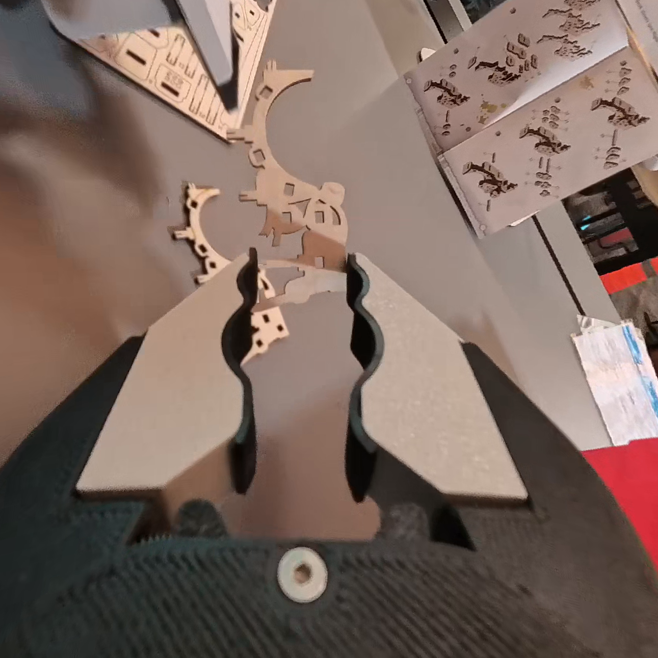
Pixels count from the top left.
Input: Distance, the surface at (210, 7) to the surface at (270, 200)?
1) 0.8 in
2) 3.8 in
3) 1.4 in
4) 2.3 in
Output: 4
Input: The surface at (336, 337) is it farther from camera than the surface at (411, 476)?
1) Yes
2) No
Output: 1
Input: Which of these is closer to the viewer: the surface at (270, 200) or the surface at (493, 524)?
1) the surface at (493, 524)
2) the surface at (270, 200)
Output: 1
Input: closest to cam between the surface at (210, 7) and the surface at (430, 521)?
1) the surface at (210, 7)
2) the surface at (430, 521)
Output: 2
